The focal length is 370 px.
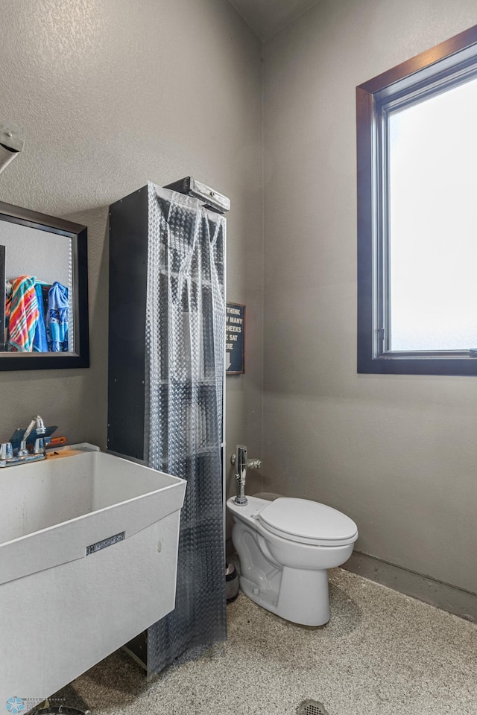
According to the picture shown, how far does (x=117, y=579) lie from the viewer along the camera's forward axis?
936mm

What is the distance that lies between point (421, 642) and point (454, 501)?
1.90 feet

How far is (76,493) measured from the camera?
1.33 metres

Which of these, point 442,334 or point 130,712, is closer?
point 130,712

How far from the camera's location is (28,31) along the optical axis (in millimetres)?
1282

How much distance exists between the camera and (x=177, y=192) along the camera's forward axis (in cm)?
146

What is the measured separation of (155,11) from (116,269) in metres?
1.26

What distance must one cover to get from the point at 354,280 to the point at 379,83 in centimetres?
98

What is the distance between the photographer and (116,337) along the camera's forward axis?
148 centimetres

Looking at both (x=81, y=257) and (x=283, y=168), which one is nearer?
(x=81, y=257)

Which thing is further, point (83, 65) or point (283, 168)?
point (283, 168)

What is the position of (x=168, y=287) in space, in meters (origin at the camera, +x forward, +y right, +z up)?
(1.37, -0.26, 0.26)

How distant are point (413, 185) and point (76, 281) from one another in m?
1.67

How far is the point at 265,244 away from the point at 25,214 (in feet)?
4.75

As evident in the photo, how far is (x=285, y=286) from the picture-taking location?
2.28 metres

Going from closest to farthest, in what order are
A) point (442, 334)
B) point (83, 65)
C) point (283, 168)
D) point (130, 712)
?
point (130, 712)
point (83, 65)
point (442, 334)
point (283, 168)

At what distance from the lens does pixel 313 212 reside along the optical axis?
2.15 meters

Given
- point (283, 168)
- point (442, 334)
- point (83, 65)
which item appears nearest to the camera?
point (83, 65)

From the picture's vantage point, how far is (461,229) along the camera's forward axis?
1.75 m

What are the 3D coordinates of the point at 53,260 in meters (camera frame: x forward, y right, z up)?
(1.36, -0.67, 0.35)

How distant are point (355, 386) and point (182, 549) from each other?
1158mm

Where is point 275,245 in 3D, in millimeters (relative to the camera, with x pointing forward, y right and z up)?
(2332, 230, 699)

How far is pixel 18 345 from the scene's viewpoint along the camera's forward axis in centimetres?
126
